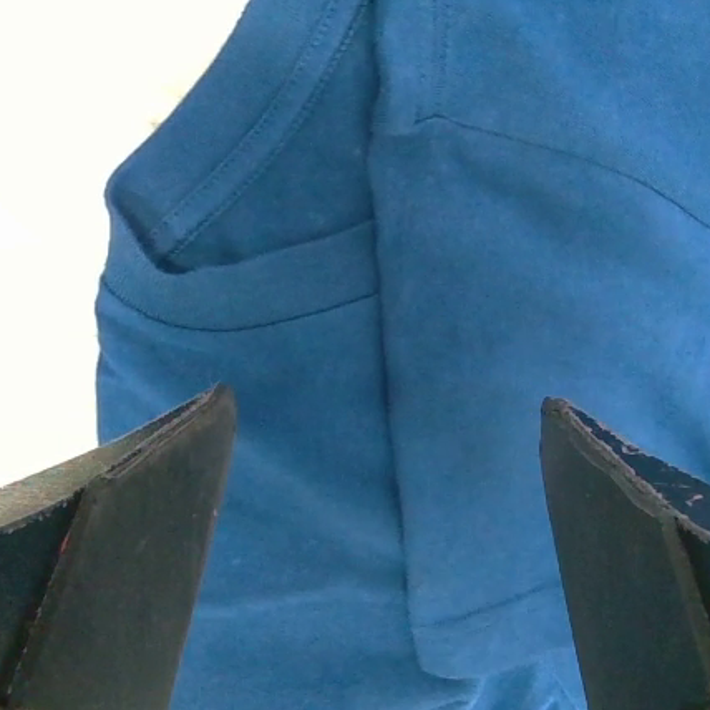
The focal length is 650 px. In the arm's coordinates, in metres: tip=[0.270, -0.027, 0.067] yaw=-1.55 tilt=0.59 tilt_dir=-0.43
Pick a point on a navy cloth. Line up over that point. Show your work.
Navy cloth: at (476, 175)
Spot straight below the gripper: (343, 330)
Offset right in the picture ≈ 0.040 m
Offset up in the picture ≈ 0.045 m
Picture right, in the arm's axes = (cos(yaw), sin(yaw)) = (cos(-1.55), sin(-1.55)) = (0.021, -1.000)
Picture up, in the arm's axes = (-sin(yaw), cos(yaw)) = (1.000, 0.021)
Move = offset right * picture right + offset up * picture up = 0.040 * (0.021, -1.000) + 0.045 * (1.000, 0.021) = (0.046, -0.039) m
Goal = tip + move = (0.270, -0.027) + (0.046, -0.039) = (0.316, -0.066) m
Length of the move = sqrt(0.046^2 + (-0.039)^2) = 0.060 m
Already lined up (within 0.02 m)? 0.060 >= 0.02, so no
